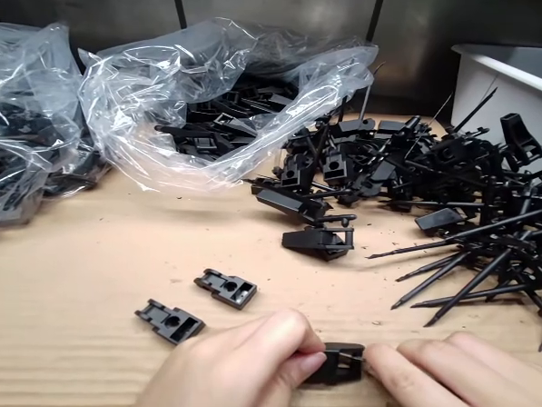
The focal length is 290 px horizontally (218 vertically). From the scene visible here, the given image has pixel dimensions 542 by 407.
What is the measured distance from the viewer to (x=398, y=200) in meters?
0.257

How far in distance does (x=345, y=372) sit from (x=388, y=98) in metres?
0.528

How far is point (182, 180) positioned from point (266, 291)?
0.123 m

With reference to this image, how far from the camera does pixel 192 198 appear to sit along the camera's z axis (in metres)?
0.267

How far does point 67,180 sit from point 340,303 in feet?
0.867

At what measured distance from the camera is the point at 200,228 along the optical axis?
241 mm

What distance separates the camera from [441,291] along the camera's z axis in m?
0.191

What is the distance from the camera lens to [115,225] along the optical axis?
9.57 inches

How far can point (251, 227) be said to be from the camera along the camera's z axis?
9.49 inches

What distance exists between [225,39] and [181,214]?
0.255 m

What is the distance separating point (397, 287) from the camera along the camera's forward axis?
0.635 feet

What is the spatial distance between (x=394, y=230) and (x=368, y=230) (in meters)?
0.023

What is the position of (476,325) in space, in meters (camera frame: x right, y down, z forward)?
(0.130, 0.103, 0.173)

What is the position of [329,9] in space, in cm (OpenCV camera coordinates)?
(9.9, -43.3, 48.2)

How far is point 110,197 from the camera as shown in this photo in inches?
10.57

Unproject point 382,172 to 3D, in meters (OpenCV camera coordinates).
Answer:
(0.085, -0.031, 0.214)

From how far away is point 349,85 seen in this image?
259 millimetres
